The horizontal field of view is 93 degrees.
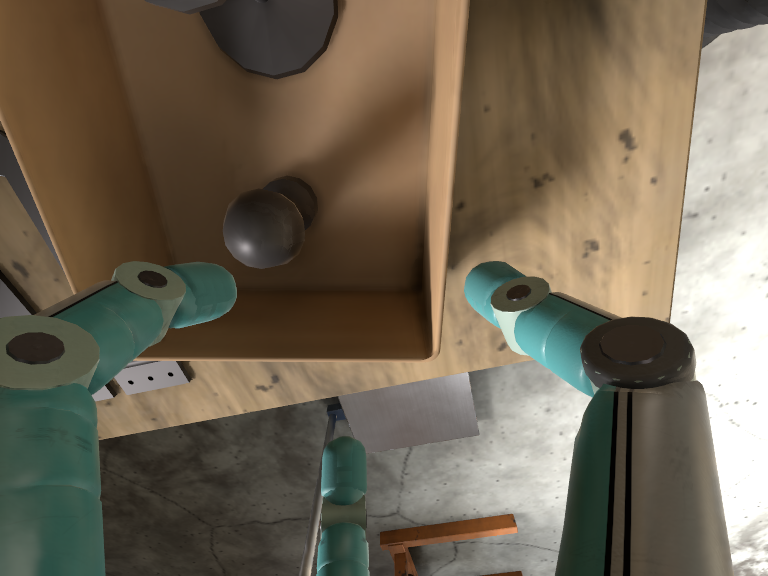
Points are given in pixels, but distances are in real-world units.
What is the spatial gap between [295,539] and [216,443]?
0.79 m

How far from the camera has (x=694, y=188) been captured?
3.746ft

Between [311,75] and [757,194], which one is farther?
[757,194]

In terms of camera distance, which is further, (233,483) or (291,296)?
(233,483)

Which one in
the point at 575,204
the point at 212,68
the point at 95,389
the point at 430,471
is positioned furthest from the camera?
the point at 430,471

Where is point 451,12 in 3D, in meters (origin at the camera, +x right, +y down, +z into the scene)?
(0.032, -0.132, 0.175)

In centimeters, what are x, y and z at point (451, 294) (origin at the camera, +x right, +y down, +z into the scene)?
(6.0, 0.6, 32.6)

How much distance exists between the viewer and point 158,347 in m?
0.24

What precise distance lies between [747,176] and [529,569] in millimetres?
2199

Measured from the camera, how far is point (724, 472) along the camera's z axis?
1718 millimetres

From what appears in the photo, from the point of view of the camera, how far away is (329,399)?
154.1 cm

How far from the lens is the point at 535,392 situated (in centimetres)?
151.3

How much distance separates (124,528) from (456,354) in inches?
97.94

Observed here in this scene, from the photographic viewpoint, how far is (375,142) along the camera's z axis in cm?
26.7

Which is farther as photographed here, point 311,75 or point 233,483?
point 233,483

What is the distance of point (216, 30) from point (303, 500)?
80.56 inches

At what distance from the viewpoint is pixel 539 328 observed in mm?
88

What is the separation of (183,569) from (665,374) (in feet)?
9.50

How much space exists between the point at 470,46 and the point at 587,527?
0.28 m

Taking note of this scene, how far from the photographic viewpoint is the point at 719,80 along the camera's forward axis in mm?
1012

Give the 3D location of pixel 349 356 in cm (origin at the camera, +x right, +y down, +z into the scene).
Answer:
(-2.2, 4.4, 23.6)

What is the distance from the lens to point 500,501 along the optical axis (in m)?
1.83

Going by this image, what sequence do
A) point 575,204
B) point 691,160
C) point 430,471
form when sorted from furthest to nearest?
1. point 430,471
2. point 691,160
3. point 575,204
